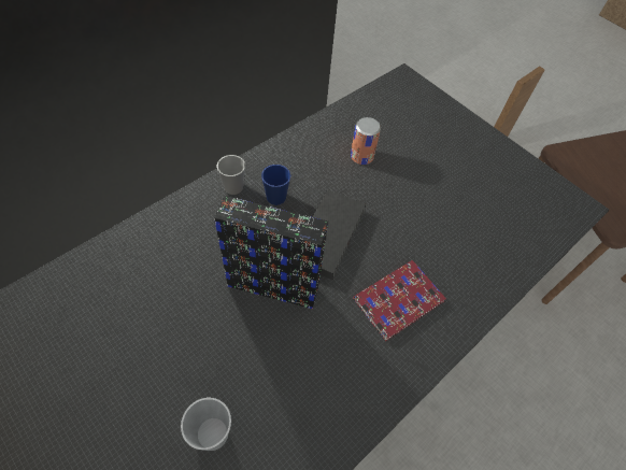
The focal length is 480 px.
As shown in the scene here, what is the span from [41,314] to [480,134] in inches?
48.96

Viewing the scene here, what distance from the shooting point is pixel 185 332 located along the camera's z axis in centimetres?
103.7

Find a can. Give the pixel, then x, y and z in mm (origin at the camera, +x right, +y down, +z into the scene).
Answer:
(365, 140), at (136, -248, 1243)

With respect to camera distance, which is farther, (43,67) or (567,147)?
(567,147)

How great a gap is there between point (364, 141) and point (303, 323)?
502 mm

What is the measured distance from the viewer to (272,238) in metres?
0.874

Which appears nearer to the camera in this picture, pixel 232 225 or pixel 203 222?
pixel 232 225

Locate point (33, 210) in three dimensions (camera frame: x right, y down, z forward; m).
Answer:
(-0.826, -0.074, 1.422)

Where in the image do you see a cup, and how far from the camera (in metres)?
(205, 424), 0.936 metres

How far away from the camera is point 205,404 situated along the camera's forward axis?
889 millimetres

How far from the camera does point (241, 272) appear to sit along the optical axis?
3.356 feet

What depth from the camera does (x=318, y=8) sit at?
164.6 centimetres

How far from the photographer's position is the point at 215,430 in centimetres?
93.0

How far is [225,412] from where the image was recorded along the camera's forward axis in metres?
0.884

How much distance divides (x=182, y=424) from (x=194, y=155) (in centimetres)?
110.0

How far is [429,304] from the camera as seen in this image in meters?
1.089

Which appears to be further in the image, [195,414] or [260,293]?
[260,293]

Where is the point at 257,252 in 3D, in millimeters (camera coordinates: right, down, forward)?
(-108, 33, 931)

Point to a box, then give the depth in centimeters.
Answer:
(271, 251), 91.4 centimeters

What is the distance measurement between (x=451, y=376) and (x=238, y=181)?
1048 mm
